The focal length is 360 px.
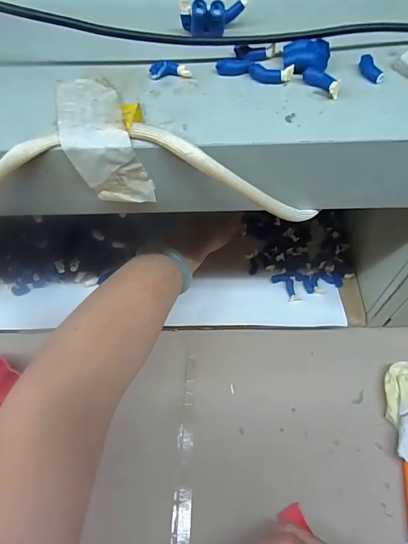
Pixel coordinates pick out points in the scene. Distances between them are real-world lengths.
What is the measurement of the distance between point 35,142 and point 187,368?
28.5cm

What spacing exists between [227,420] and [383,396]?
17.1cm

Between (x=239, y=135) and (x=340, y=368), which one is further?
(x=340, y=368)

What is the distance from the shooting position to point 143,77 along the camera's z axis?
0.245 metres

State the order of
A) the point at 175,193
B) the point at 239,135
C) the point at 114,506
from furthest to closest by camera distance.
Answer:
the point at 114,506 > the point at 175,193 > the point at 239,135

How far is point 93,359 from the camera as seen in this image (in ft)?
0.859

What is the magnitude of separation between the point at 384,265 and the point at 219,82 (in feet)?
0.859

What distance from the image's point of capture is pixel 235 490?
360 millimetres

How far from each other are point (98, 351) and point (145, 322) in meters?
0.060

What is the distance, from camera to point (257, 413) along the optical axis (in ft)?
1.287

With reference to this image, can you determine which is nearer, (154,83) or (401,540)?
(154,83)

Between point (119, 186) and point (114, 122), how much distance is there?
4.0 centimetres

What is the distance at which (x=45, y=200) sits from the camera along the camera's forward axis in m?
0.243

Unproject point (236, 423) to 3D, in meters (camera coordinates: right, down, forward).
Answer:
(0.035, 0.161, 0.388)

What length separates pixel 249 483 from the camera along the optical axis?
0.363m

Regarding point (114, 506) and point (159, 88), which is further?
point (114, 506)

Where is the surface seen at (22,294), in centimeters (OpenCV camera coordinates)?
(-23.2, 2.9, 45.9)

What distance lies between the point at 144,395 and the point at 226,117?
0.950ft

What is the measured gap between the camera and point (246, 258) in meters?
0.470

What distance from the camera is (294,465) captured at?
0.366m

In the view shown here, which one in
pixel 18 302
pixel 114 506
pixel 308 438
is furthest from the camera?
pixel 18 302

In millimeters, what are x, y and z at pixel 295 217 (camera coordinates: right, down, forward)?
(62, -38, 243)

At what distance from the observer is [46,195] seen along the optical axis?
0.239 m
